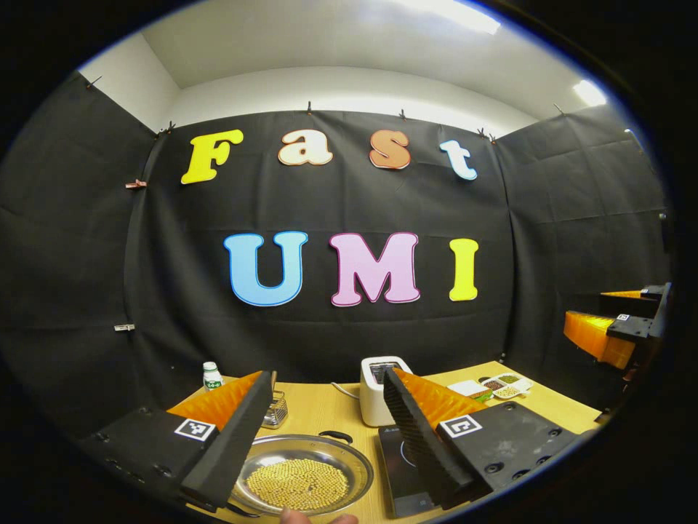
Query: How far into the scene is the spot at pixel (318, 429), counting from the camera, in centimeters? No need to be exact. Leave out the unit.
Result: 47
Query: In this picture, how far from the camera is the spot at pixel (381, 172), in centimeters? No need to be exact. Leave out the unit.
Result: 94
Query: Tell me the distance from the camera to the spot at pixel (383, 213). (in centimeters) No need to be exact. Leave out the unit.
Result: 94
